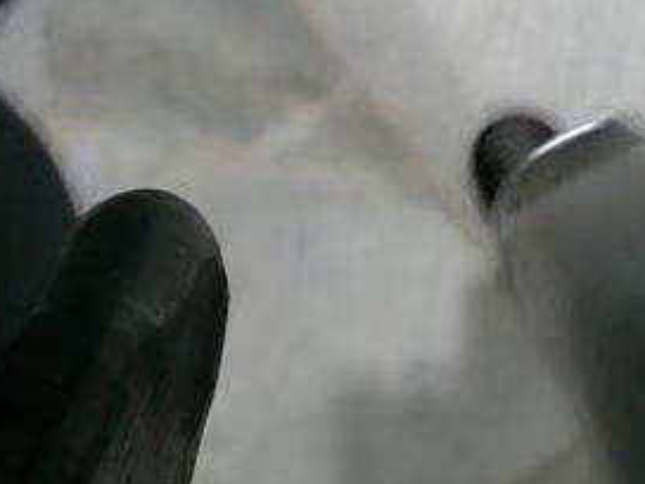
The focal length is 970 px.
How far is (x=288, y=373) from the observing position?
63.2 centimetres

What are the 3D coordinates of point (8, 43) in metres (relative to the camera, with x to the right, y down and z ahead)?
(-0.197, -0.125, 0.624)

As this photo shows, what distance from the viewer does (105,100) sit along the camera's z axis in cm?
62.3

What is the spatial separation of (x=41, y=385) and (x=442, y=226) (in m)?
0.551

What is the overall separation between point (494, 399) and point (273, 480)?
15.5 centimetres

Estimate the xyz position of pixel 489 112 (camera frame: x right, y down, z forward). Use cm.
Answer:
(10.6, -8.1, 59.9)

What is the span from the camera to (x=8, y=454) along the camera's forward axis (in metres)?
0.063

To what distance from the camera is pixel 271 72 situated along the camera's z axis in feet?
2.000

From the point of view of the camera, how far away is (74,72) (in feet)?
2.042

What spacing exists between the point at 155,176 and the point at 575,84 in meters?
0.273

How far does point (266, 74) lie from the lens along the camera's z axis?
2.001 feet

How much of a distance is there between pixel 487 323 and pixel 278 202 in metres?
0.155

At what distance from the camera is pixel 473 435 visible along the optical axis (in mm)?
627

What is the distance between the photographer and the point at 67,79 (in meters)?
0.623

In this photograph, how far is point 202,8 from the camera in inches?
23.96

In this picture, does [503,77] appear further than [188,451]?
Yes

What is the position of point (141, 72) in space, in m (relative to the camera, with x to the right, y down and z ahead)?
(-0.113, -0.107, 0.618)

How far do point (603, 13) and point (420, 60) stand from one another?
0.387ft

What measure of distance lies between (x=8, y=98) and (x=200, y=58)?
0.412 ft

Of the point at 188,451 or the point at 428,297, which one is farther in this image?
the point at 428,297
